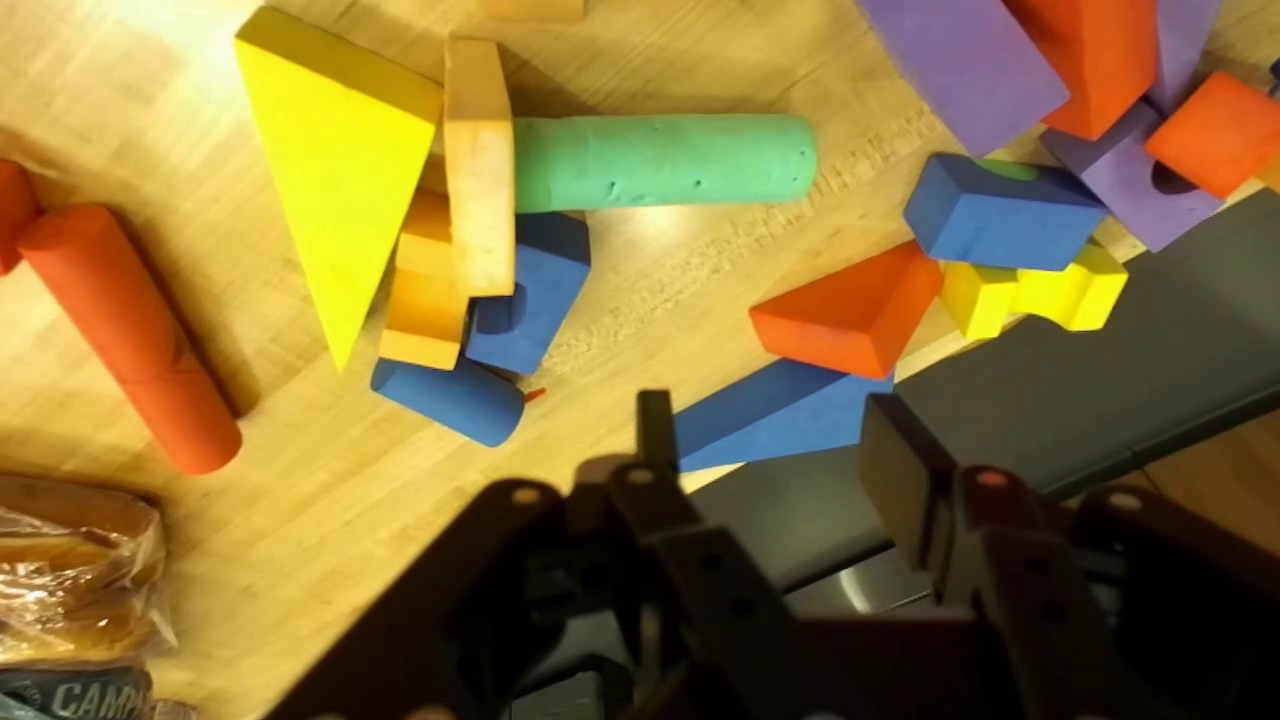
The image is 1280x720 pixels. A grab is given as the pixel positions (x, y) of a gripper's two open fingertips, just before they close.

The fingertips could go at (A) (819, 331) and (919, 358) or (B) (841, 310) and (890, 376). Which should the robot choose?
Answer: B

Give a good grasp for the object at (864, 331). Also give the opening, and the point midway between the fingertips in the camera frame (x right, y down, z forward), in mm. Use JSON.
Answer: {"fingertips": [[862, 301], [878, 383]], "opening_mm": 61, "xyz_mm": [117, -8, 373]}

